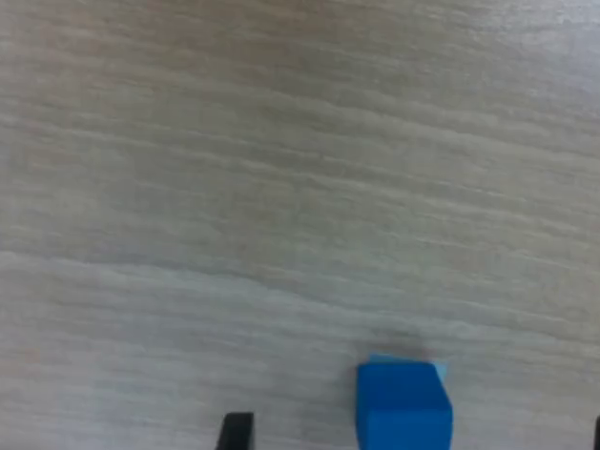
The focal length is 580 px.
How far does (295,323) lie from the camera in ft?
0.626

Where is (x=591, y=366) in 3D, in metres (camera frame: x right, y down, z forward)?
(0.098, 0.048, 0.199)

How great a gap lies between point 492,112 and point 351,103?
0.136 feet

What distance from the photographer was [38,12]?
160 millimetres

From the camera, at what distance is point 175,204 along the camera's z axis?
17.7cm

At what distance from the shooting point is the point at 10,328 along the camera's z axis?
0.618 feet

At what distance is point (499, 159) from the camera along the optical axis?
17.6cm

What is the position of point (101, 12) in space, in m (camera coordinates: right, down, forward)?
(-0.054, -0.058, 0.160)

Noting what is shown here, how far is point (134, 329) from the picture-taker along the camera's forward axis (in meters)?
0.190

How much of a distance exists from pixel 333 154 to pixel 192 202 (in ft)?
0.148

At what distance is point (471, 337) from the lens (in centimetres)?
19.4

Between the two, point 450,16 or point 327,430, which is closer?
point 450,16

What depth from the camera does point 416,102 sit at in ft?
0.557

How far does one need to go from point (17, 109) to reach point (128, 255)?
5.2cm

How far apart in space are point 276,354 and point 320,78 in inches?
3.55

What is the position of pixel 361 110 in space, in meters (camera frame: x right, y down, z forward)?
(0.018, -0.033, 0.170)

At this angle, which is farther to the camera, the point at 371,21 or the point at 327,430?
the point at 327,430

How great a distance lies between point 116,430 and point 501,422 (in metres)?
0.133

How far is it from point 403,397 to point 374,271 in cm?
3.9

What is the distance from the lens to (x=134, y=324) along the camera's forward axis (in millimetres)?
189
